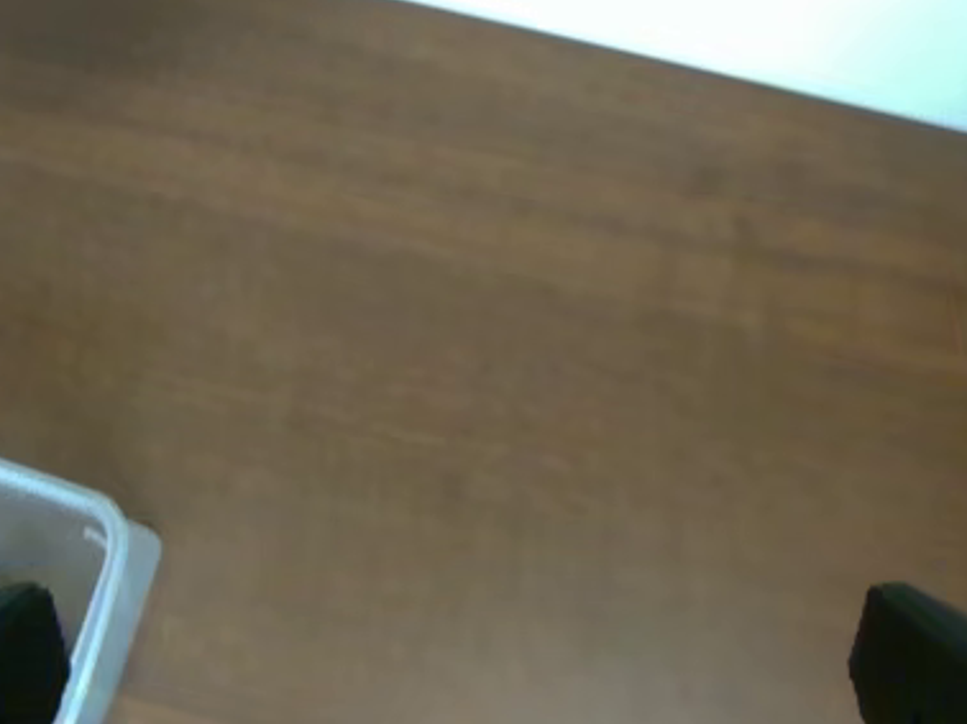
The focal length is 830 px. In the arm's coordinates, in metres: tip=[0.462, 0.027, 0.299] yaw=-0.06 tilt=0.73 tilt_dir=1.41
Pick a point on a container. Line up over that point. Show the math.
Container: pixel (37, 530)
Where the gripper would land: (390, 587)
Error right in the image: about -0.164 m
Error up in the image: about 0.022 m
Image right, in the arm's axes = (cos(yaw), sin(yaw)) = (cos(-0.06), sin(-0.06)) = (0.998, -0.060)
Image up, in the arm's axes = (-sin(yaw), cos(yaw)) = (0.060, 0.998)
Move = error right * image right + error up * image up = -0.164 * (0.998, -0.060) + 0.022 * (0.060, 0.998) = (-0.162, 0.032) m
New position = tip + move = (0.462, 0.027) + (-0.162, 0.032) = (0.300, 0.059) m
Distance to move = sqrt((-0.162)^2 + 0.032^2) = 0.165 m
Lined up before the move (within 0.02 m)? 0.165 >= 0.02, so no
